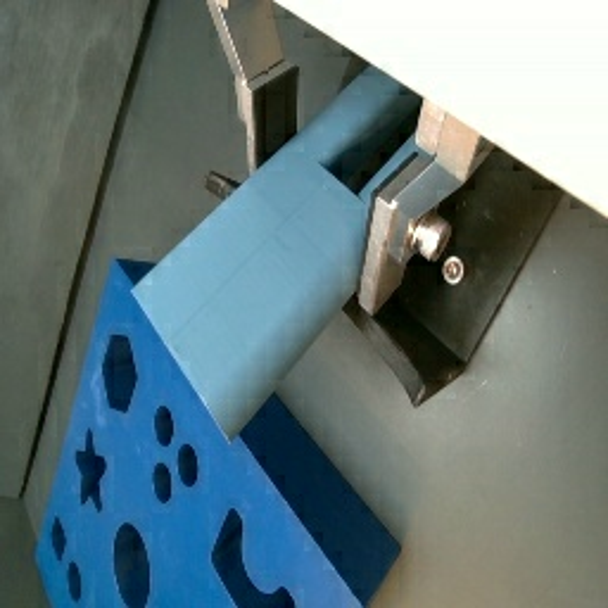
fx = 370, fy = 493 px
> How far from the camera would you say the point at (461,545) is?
Estimated at 17.9 centimetres.
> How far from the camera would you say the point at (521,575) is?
Estimated at 16.5 centimetres.
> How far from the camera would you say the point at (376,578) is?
Estimated at 17.0 centimetres.
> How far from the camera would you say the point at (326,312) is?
Estimated at 13.5 centimetres.
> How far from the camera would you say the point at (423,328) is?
Estimated at 17.6 centimetres.
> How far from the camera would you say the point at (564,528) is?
Estimated at 15.7 centimetres.
